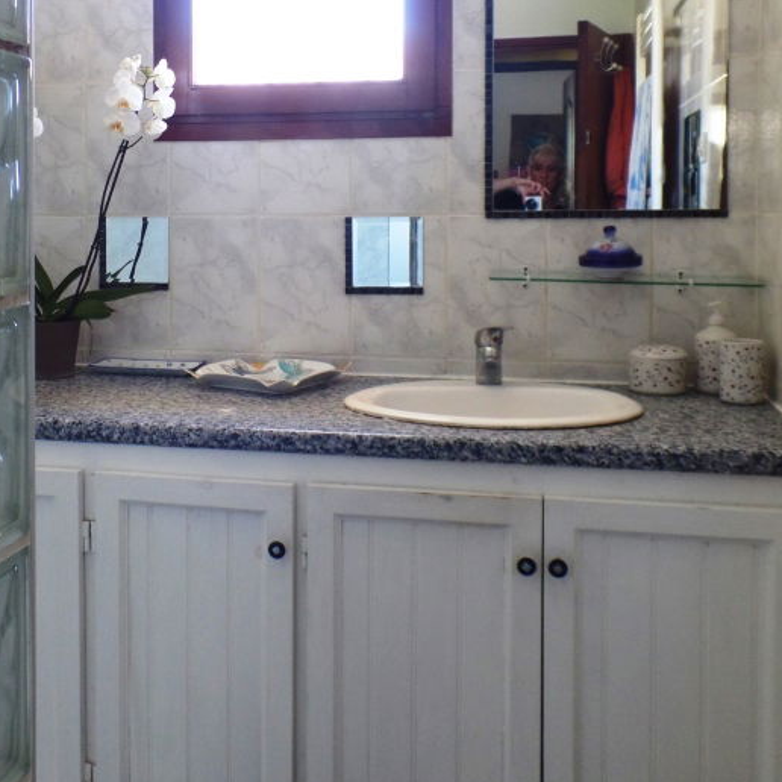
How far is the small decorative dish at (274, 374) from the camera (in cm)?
207.0
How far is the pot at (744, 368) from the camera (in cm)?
188.9
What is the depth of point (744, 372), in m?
1.851
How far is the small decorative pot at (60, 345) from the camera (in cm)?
218.3
